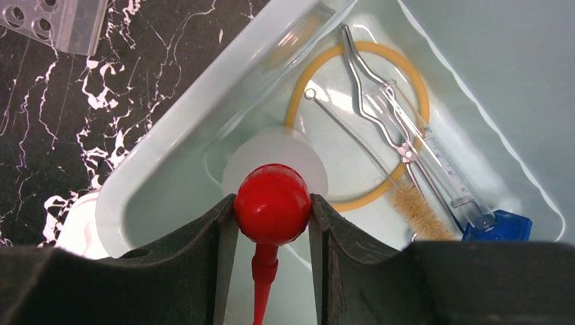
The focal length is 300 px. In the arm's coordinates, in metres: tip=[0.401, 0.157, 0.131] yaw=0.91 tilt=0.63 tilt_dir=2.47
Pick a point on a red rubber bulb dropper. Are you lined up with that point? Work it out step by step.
Red rubber bulb dropper: at (272, 202)
Spot straight below the gripper: (272, 200)
Error right in the picture ~ 0.001 m
Error up in the picture ~ 0.010 m
Picture right, in the arm's axes = (cos(yaw), sin(yaw)) = (cos(0.91), sin(0.91)) = (0.614, 0.790)
Picture up, in the arm's axes = (-sin(yaw), cos(yaw)) = (-0.790, 0.614)
Move = error right * picture right + error up * picture up = 0.001 * (0.614, 0.790) + 0.010 * (-0.790, 0.614) = (-0.007, 0.007) m
Goal = tip + move = (0.401, 0.157) + (-0.007, 0.007) = (0.394, 0.164) m
Distance to move = sqrt((-0.007)**2 + 0.007**2) = 0.010 m
Lined up (within 0.02 m)? 0.010 < 0.02, so yes
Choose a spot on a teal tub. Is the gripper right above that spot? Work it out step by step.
Teal tub: at (169, 128)
Spot straight below the gripper: (272, 200)
Error right in the picture ~ -0.037 m
Error up in the picture ~ 0.040 m
Picture right, in the arm's axes = (cos(yaw), sin(yaw)) = (cos(0.91), sin(0.91)) = (0.614, 0.790)
Picture up, in the arm's axes = (-sin(yaw), cos(yaw)) = (-0.790, 0.614)
Move = error right * picture right + error up * picture up = -0.037 * (0.614, 0.790) + 0.040 * (-0.790, 0.614) = (-0.054, -0.005) m
Goal = tip + move = (0.401, 0.157) + (-0.054, -0.005) = (0.347, 0.152) m
Distance to move = sqrt((-0.054)**2 + (-0.005)**2) = 0.054 m
Lined up (within 0.02 m)? 0.054 >= 0.02, so no
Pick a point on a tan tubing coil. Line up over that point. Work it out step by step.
Tan tubing coil: at (422, 95)
Spot straight below the gripper: (272, 200)
Error right in the picture ~ 0.121 m
Error up in the picture ~ 0.051 m
Picture right, in the arm's axes = (cos(yaw), sin(yaw)) = (cos(0.91), sin(0.91)) = (0.614, 0.790)
Picture up, in the arm's axes = (-sin(yaw), cos(yaw)) = (-0.790, 0.614)
Move = error right * picture right + error up * picture up = 0.121 * (0.614, 0.790) + 0.051 * (-0.790, 0.614) = (0.034, 0.127) m
Goal = tip + move = (0.401, 0.157) + (0.034, 0.127) = (0.435, 0.284) m
Distance to move = sqrt(0.034**2 + 0.127**2) = 0.131 m
Lined up before the move (within 0.02 m)? 0.131 >= 0.02, so no
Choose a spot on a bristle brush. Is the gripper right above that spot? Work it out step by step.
Bristle brush: at (417, 211)
Spot straight below the gripper: (272, 200)
Error right in the picture ~ 0.127 m
Error up in the picture ~ -0.052 m
Picture right, in the arm's axes = (cos(yaw), sin(yaw)) = (cos(0.91), sin(0.91)) = (0.614, 0.790)
Picture up, in the arm's axes = (-sin(yaw), cos(yaw)) = (-0.790, 0.614)
Move = error right * picture right + error up * picture up = 0.127 * (0.614, 0.790) + (-0.052) * (-0.790, 0.614) = (0.119, 0.068) m
Goal = tip + move = (0.401, 0.157) + (0.119, 0.068) = (0.520, 0.225) m
Distance to move = sqrt(0.119**2 + 0.068**2) = 0.137 m
Lined up (within 0.02 m)? 0.137 >= 0.02, so no
